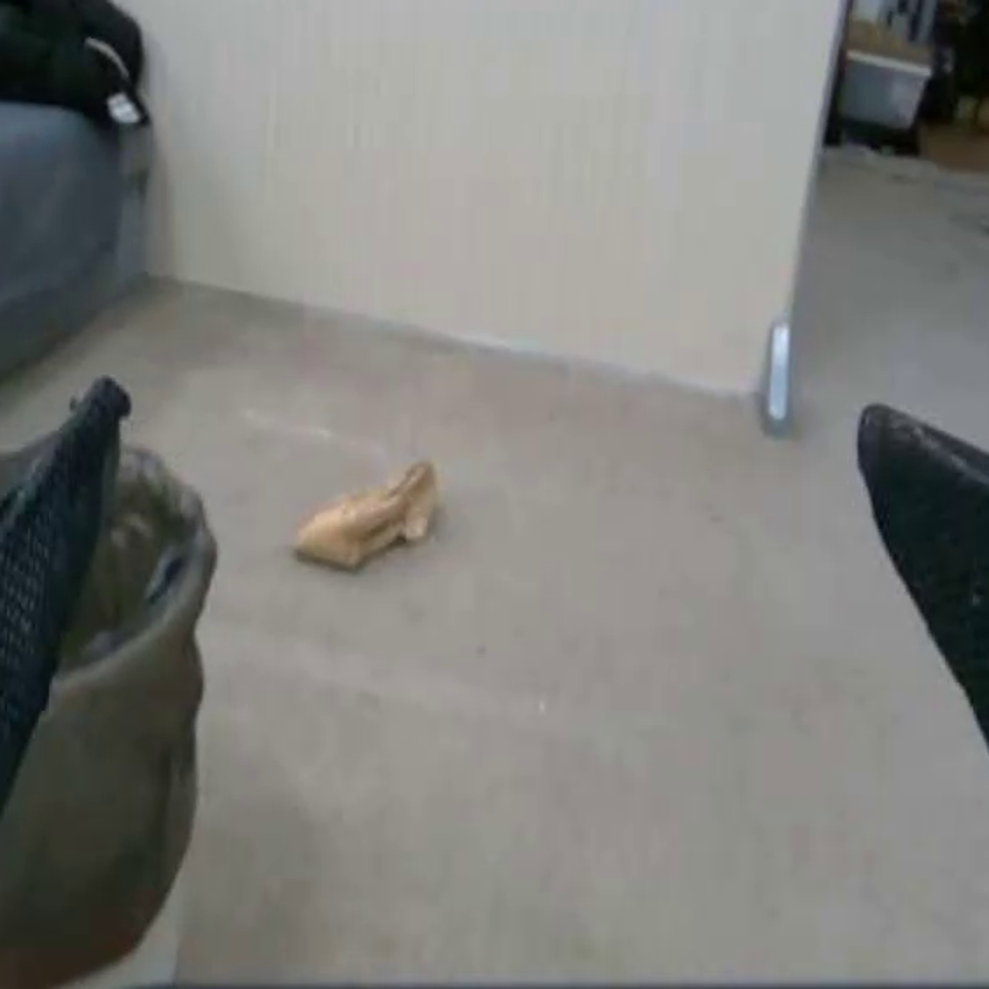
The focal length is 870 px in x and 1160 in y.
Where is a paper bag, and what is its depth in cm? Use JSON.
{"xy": [370, 520], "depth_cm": 103.0}
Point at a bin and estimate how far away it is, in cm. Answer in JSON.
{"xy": [128, 795], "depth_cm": 45.8}
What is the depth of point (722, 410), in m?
1.507
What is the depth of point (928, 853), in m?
0.762
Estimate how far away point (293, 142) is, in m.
1.603
